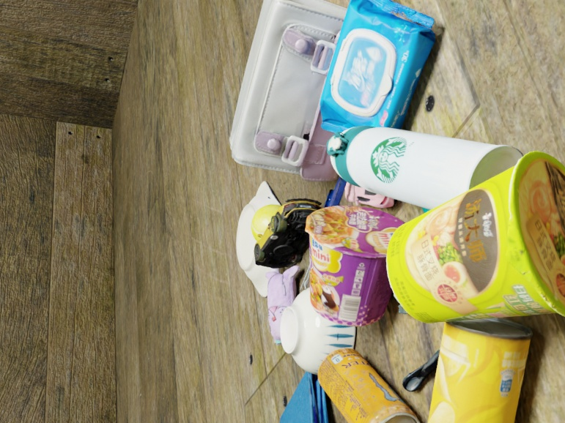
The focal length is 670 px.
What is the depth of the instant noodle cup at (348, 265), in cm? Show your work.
Edge pixels: (354, 205), (354, 326)
Real span parallel to the image plane ~ 12.8 cm
Apparent span = 326 - 205 = 121 px
Distance from the camera = focal length * real span / apparent span = 670 * 12.8 / 121 = 70.9 cm
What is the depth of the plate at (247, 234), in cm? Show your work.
Edge pixels: (266, 182), (258, 293)
Real span parallel to the image plane ~ 18.6 cm
Apparent span = sqrt((266 - 258)**2 + (293 - 182)**2) = 111 px
Distance from the camera = focal length * real span / apparent span = 670 * 18.6 / 111 = 112.3 cm
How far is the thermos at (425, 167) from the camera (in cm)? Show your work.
Edge pixels: (329, 140), (510, 167)
Real span parallel to the image plane ~ 16.7 cm
Apparent span = sqrt((510 - 329)**2 + (167 - 140)**2) = 183 px
Distance from the camera = focal length * real span / apparent span = 670 * 16.7 / 183 = 61.1 cm
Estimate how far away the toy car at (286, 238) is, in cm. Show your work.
Edge pixels: (255, 263), (320, 203)
Real span parallel to the image plane ~ 12.3 cm
Apparent span = sqrt((320 - 255)**2 + (263 - 203)**2) = 88 px
Distance from the camera = focal length * real span / apparent span = 670 * 12.3 / 88 = 93.6 cm
